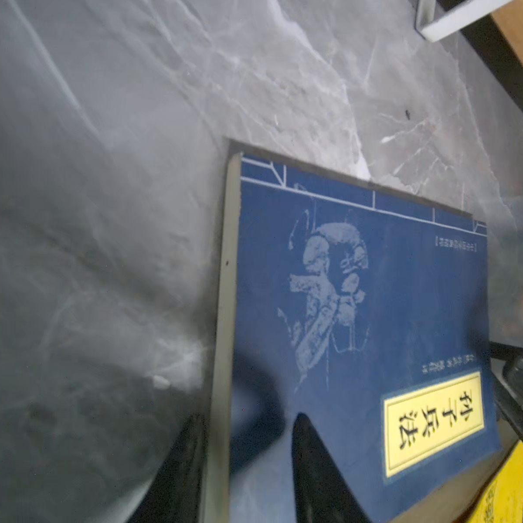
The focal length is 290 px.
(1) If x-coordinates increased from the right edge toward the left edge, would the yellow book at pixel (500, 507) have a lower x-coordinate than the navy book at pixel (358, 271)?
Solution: Yes
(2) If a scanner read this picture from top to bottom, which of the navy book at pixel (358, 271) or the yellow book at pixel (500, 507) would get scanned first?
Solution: The navy book
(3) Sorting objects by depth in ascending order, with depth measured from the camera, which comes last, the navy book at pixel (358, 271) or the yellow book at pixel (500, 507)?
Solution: The yellow book
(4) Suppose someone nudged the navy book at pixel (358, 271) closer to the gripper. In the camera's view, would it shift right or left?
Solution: Left
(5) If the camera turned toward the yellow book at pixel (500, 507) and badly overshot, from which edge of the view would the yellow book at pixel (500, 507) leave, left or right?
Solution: Left
